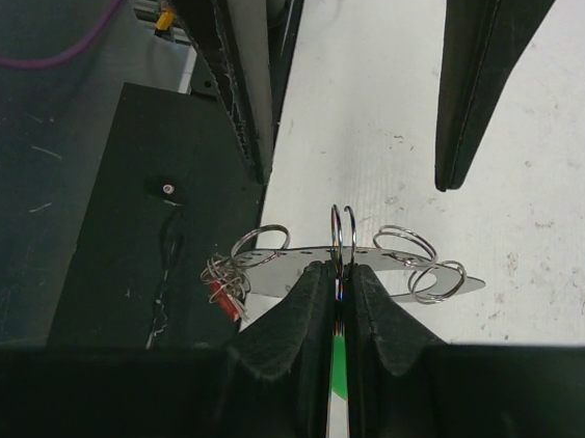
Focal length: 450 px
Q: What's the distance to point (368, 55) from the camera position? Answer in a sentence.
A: The distance between the lens and point (368, 55) is 16.8 inches.
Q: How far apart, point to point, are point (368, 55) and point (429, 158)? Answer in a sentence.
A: distance from point (368, 55) to point (429, 158) is roughly 4.6 inches
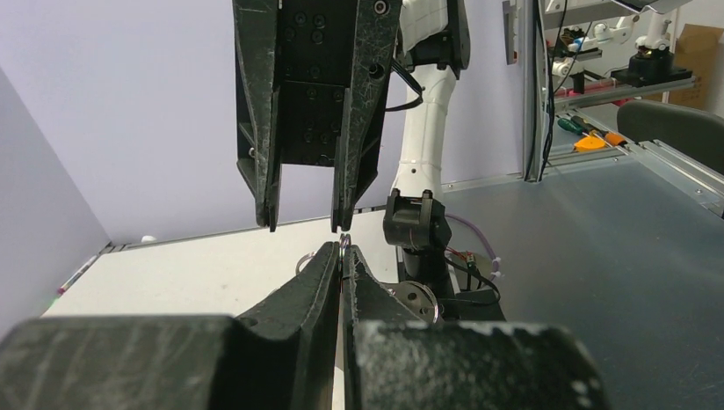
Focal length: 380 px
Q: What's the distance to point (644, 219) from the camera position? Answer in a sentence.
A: The distance between the lens and point (644, 219) is 24.7 inches.
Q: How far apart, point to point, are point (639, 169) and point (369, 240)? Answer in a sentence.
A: distance from point (639, 169) to point (369, 240) is roughly 21.8 inches
